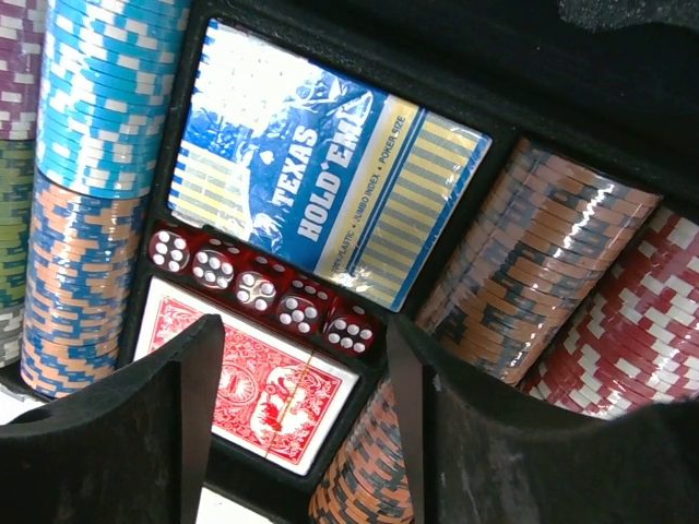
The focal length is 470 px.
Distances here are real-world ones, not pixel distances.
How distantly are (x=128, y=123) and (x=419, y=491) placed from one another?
0.430 ft

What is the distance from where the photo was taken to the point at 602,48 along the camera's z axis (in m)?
0.112

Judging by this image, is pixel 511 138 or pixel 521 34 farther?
pixel 511 138

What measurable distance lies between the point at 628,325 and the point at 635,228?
0.094 ft

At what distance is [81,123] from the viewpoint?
138 millimetres

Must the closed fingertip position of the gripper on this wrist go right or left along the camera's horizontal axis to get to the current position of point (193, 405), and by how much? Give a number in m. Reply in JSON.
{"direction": "left", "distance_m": 0.023}

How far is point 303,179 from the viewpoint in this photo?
0.499ft

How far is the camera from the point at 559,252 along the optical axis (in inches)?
5.04

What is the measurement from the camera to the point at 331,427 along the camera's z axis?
0.196m

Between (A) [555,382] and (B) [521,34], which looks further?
(A) [555,382]

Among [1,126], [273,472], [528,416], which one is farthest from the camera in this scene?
[273,472]

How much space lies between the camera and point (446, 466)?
0.267 feet

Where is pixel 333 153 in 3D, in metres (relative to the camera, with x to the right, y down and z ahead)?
(-0.005, -0.034, 0.147)

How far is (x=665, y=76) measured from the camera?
111 millimetres

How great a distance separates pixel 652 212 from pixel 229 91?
0.422 feet

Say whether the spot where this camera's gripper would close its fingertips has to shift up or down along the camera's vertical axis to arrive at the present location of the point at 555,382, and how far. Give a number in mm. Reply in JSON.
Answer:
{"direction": "down", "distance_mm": 19}

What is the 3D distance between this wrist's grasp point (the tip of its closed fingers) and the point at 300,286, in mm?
26

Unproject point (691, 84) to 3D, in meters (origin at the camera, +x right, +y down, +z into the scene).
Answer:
(0.077, -0.040, 0.111)

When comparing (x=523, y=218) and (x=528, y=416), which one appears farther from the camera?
(x=523, y=218)

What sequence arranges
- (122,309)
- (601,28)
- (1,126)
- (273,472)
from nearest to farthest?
1. (601,28)
2. (1,126)
3. (122,309)
4. (273,472)

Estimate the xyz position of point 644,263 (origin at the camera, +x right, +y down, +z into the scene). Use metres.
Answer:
(0.082, 0.001, 0.136)

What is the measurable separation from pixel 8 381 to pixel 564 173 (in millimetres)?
234

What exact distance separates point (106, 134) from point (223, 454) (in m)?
0.146

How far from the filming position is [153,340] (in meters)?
0.195

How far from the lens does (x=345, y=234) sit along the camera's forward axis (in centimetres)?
15.7

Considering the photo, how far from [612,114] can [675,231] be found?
37mm

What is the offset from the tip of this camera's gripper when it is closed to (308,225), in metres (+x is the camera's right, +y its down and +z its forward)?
(0.000, -0.032, 0.010)
